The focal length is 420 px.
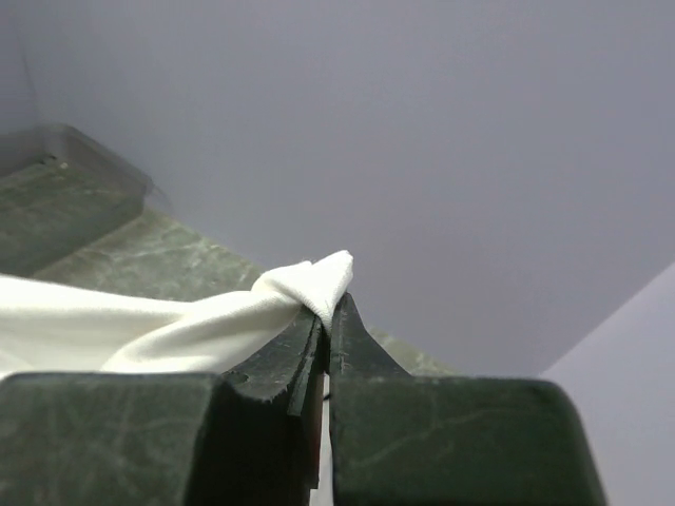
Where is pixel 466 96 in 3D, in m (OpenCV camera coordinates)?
(0.157, -0.200, 0.535)

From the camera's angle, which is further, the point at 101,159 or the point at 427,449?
the point at 101,159

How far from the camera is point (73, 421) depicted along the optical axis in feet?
0.10

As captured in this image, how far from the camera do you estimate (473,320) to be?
74.4 cm

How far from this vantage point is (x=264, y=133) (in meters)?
0.69

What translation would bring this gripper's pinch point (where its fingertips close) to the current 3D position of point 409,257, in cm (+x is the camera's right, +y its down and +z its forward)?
(11.6, -0.7, 57.0)

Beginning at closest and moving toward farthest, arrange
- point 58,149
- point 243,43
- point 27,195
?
1. point 243,43
2. point 27,195
3. point 58,149

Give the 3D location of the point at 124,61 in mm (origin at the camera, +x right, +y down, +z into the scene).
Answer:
(-390, -335, 725)

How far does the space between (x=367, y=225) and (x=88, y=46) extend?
599mm

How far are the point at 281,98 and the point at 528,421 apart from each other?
2.202ft

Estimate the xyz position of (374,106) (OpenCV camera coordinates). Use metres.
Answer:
(0.042, -0.206, 0.592)

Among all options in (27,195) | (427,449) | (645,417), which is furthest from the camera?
(27,195)

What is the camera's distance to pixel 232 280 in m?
0.83

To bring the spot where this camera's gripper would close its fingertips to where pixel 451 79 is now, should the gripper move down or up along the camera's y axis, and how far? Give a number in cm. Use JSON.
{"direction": "up", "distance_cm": 23.9}

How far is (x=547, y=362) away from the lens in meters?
0.73

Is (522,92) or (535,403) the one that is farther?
(522,92)

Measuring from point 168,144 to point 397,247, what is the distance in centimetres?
48.2

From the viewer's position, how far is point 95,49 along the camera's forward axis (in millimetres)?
736

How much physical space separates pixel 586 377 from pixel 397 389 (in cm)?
70.8

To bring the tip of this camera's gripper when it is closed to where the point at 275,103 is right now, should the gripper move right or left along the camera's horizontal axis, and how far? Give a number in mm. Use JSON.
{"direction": "left", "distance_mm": 105}

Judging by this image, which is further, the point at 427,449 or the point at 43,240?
the point at 43,240

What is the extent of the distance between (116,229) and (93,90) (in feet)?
0.90

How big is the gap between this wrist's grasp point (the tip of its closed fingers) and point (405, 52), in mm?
480

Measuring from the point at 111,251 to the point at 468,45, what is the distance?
0.73 meters

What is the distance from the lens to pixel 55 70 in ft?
2.65

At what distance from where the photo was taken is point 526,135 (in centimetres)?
53.2

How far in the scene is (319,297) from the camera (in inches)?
5.10
